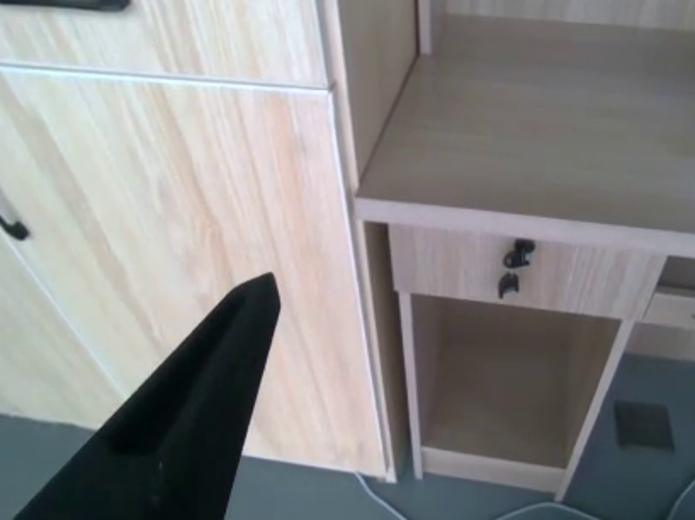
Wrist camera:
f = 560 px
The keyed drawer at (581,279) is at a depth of sixty centimetres.
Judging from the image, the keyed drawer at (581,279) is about twenty-eight centimetres long.
